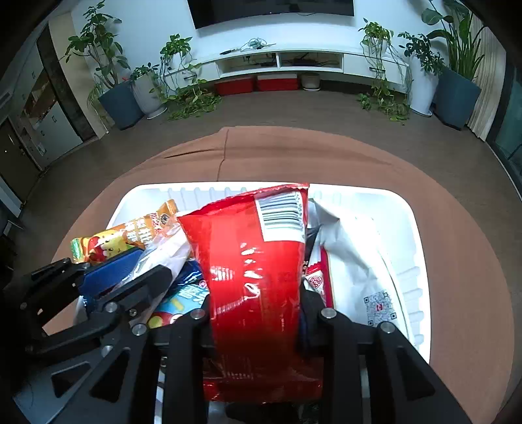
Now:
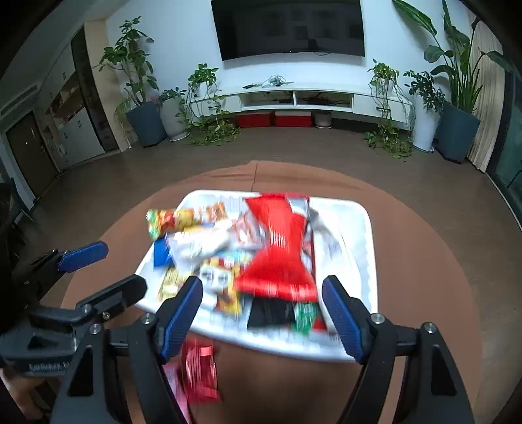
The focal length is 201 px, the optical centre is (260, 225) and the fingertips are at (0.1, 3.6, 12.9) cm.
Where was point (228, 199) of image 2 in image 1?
[181, 193]
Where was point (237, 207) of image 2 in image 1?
[194, 204]
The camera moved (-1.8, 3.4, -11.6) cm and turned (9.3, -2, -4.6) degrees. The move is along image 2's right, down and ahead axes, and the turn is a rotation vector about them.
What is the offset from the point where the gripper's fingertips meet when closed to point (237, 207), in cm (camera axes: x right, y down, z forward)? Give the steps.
Match in image 1: (194, 204)
Lens distortion: small
With the camera's turn undone = (194, 204) rotated by (-9.3, 2, 4.6) degrees = (203, 232)
Disparity in x = 203 − 237 = -34 px
Pixels from centre = 203 − 260 = -57 px
Depth = (focal length × move right − pixels from centre × move ahead) / disparity = (201 × (-1.8) − (-57) × (-11.6)) / (-34) = (-361.8 − 661.2) / (-34) = -1023 / (-34) = 30.1 cm
Right of the camera ≈ -3.6 cm
Down from the camera ≈ -2.8 cm
From the fingertips = (right, down, depth) − fingertips = (-3.6, -2.8, 30.1) − (0.1, 3.6, 12.9) = (-3.7, -6.4, 17.2) cm
Is that point where the fingertips would close? no
